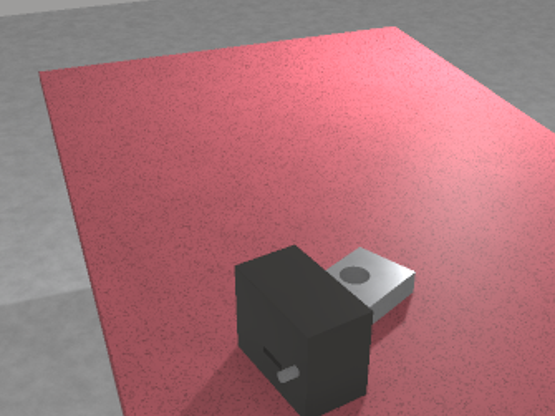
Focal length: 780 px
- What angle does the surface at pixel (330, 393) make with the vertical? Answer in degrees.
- 0 degrees
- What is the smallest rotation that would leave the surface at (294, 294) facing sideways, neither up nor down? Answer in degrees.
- 90 degrees
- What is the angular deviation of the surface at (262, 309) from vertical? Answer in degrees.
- 1 degree
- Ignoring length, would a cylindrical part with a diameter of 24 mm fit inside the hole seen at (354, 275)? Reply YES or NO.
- YES
